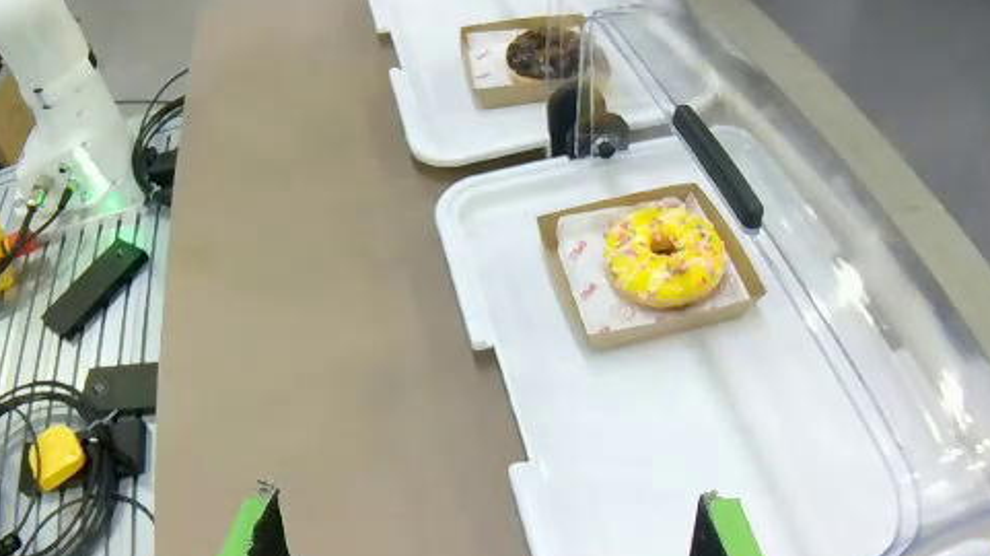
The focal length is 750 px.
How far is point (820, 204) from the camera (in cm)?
36.1
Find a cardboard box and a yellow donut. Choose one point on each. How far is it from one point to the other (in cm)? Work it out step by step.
Cardboard box: at (698, 316), depth ≈ 52.9 cm
Yellow donut: at (667, 260), depth ≈ 54.8 cm
Difference in the image plane ≈ 4.5 cm
Depth difference = 54.8 − 52.9 = 1.9 cm
Distance = √(difference in the image plane² + depth difference²) = √(4.5² + 1.9²) = 4.9 cm
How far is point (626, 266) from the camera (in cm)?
55.7
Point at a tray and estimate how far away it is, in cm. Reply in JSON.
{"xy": [758, 392], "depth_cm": 50.1}
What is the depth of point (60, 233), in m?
0.948
